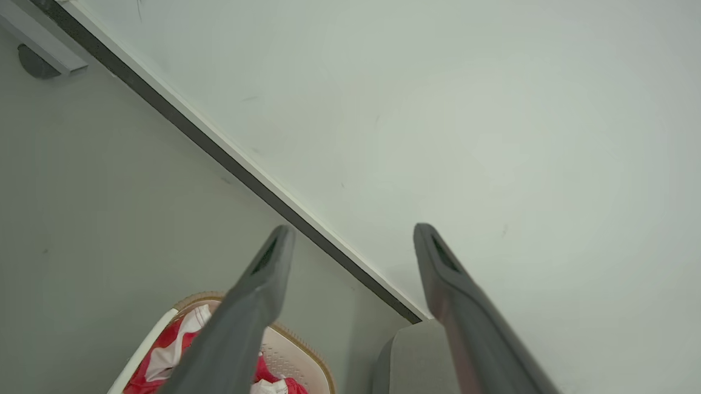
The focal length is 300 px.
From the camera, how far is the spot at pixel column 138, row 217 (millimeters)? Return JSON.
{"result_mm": 522}

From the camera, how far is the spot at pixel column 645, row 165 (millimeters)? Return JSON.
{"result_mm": 610}

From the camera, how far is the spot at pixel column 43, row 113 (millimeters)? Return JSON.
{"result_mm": 486}

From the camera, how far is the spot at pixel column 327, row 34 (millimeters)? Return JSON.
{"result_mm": 555}

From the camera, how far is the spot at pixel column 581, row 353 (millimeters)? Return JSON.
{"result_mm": 988}

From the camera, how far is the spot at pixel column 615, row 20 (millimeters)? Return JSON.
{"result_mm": 486}

